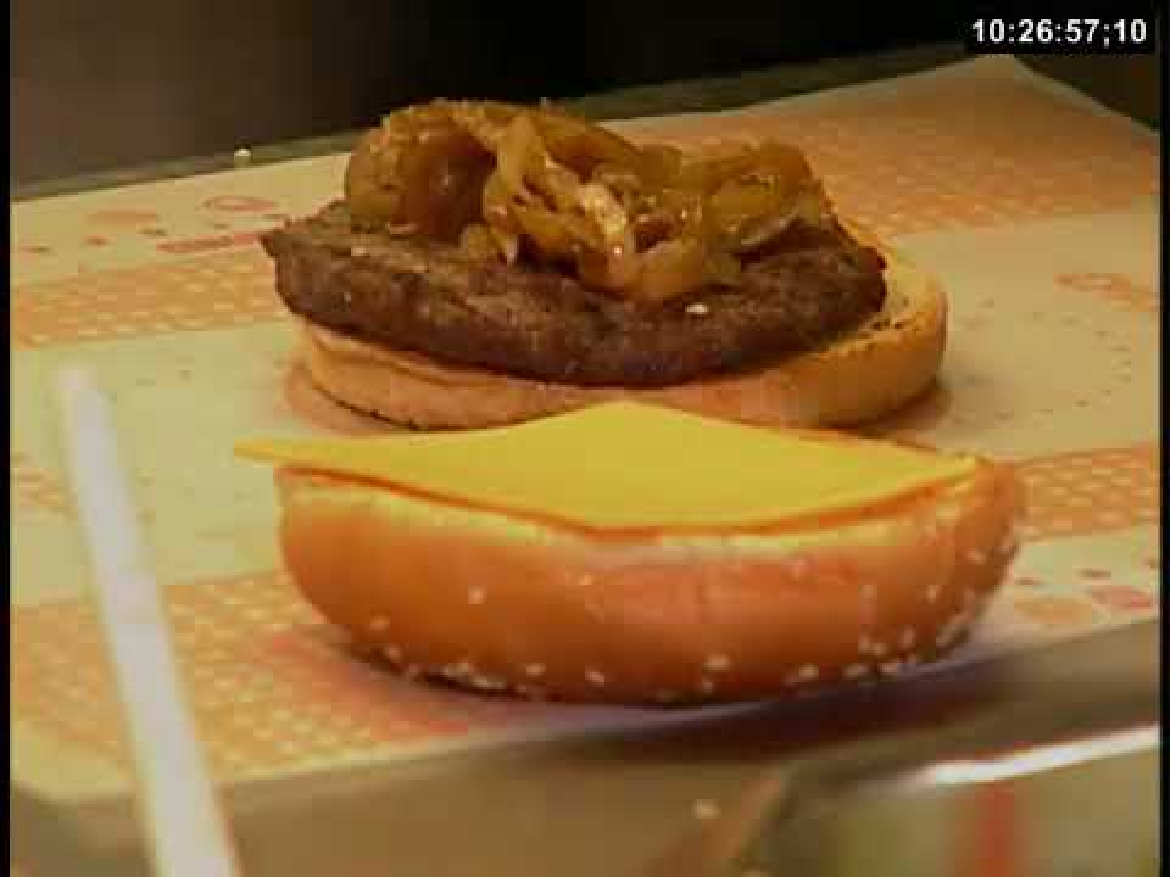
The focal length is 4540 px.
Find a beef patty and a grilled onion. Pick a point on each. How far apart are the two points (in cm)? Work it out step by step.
Beef patty: at (571, 310), depth ≈ 77.0 cm
Grilled onion: at (576, 193), depth ≈ 77.9 cm
Difference across the image ≈ 2.0 cm
Depth difference = 77.9 − 77.0 = 0.9 cm
Total distance = √(difference across the image² + depth difference²) = √(2.0² + 0.9²) = 2.2 cm
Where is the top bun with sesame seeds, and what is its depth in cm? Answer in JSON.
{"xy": [642, 556], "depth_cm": 66.2}
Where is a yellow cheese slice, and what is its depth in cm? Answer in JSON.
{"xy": [625, 468], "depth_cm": 68.3}
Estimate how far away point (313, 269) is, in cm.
79.7
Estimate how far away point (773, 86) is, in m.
1.03
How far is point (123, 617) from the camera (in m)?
0.68
